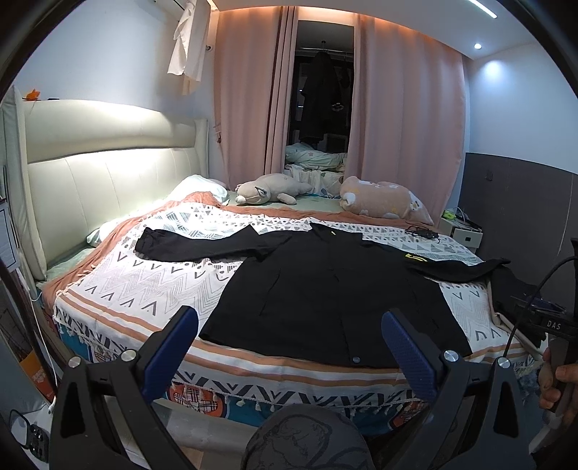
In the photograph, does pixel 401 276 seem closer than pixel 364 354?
No

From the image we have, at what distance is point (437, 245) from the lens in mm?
914

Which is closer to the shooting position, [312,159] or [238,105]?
[238,105]

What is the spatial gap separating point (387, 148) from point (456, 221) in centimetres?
89.5

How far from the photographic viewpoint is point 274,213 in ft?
4.001

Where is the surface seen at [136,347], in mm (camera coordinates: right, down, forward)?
(-290, 195, 320)

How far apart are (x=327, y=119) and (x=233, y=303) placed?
217.1 centimetres

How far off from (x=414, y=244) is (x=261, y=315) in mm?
821

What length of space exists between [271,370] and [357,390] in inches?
6.19

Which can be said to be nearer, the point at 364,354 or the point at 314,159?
the point at 364,354

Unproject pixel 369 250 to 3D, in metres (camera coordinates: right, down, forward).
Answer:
(0.306, 0.021, 0.795)

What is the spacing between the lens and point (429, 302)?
48.1cm

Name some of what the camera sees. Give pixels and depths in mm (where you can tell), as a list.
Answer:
- padded headboard (90, 181)
- patterned bed cover (145, 286): 483 mm
- large black jacket (325, 289): 538 mm

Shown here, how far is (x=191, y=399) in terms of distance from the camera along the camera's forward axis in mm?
373

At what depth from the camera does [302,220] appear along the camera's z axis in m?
1.076

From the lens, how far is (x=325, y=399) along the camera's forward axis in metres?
0.324

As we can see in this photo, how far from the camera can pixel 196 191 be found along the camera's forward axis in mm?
1332

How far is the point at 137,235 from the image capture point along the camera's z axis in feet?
2.168
